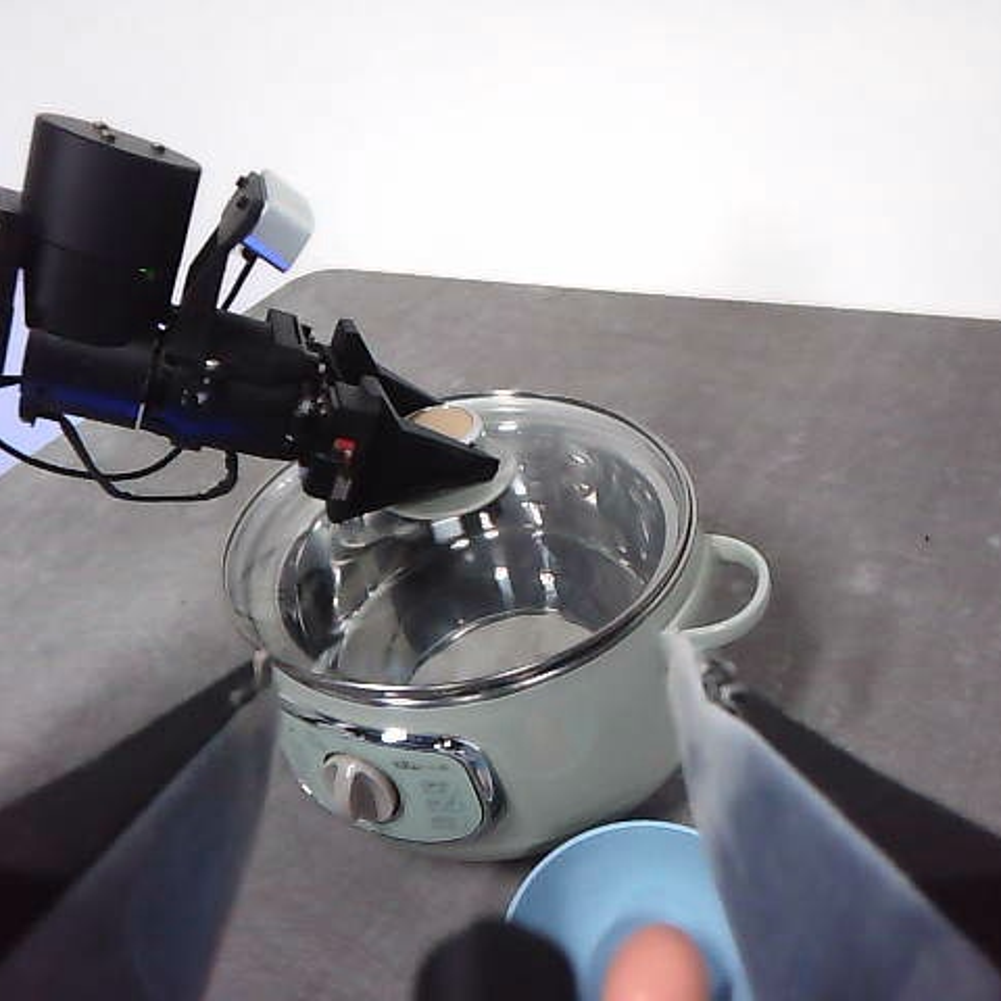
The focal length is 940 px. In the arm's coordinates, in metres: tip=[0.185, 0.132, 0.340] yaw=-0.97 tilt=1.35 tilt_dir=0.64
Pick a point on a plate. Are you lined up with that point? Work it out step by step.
Plate: at (580, 895)
Going straight down, the gripper lands: below the image
Error right in the image ≈ 0.001 m
Error up in the image ≈ 0.147 m
Image right, in the arm's axes = (cos(yaw), sin(yaw)) = (cos(-0.97), sin(-0.97)) = (0.565, -0.825)
Image up, in the arm's axes = (-sin(yaw), cos(yaw)) = (0.825, 0.565)
Move = error right * image right + error up * image up = 0.001 * (0.565, -0.825) + 0.147 * (0.825, 0.565) = (0.122, 0.082) m
New position = tip + move = (0.185, 0.132) + (0.122, 0.082) = (0.307, 0.214) m
Distance to move = sqrt(0.122^2 + 0.082^2) = 0.147 m
Lined up (within 0.02 m)? 0.147 >= 0.02, so no
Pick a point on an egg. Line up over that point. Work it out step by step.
Egg: at (657, 964)
Going straight down, the gripper lands: below the image
Error right in the image ≈ 0.030 m
Error up in the image ≈ 0.113 m
Image right, in the arm's axes = (cos(yaw), sin(yaw)) = (cos(-0.97), sin(-0.97)) = (0.565, -0.825)
Image up, in the arm's axes = (-sin(yaw), cos(yaw)) = (0.825, 0.565)
Move = error right * image right + error up * image up = 0.030 * (0.565, -0.825) + 0.113 * (0.825, 0.565) = (0.110, 0.039) m
New position = tip + move = (0.185, 0.132) + (0.110, 0.039) = (0.295, 0.171) m
Distance to move = sqrt(0.110^2 + 0.039^2) = 0.117 m
Lined up before moving (within 0.02 m)? 0.117 >= 0.02, so no
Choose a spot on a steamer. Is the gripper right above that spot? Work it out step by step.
Steamer: at (507, 730)
Going straight down, the gripper lands: below the image
Error right in the image ≈ -0.019 m
Error up in the image ≈ 0.172 m
Image right, in the arm's axes = (cos(yaw), sin(yaw)) = (cos(-0.97), sin(-0.97)) = (0.565, -0.825)
Image up, in the arm's axes = (-sin(yaw), cos(yaw)) = (0.825, 0.565)
Move = error right * image right + error up * image up = -0.019 * (0.565, -0.825) + 0.172 * (0.825, 0.565) = (0.131, 0.113) m
New position = tip + move = (0.185, 0.132) + (0.131, 0.113) = (0.316, 0.245) m
Distance to move = sqrt(0.131^2 + 0.113^2) = 0.173 m
Lined up (within 0.02 m)? 0.173 >= 0.02, so no
